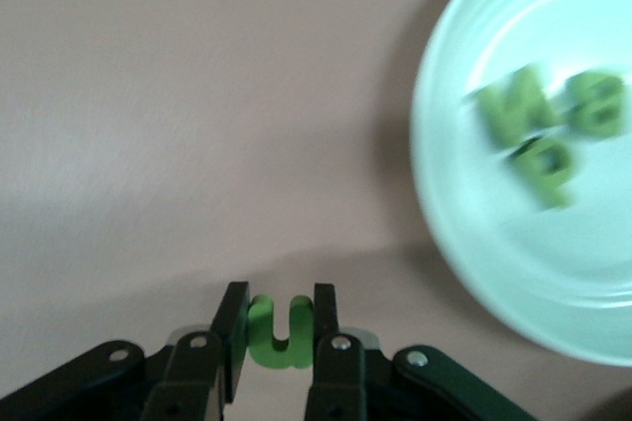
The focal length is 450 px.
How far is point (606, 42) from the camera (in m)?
0.20
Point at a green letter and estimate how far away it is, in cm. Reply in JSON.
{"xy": [516, 110], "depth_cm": 19.2}
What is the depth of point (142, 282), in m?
0.20
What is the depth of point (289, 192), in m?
0.20
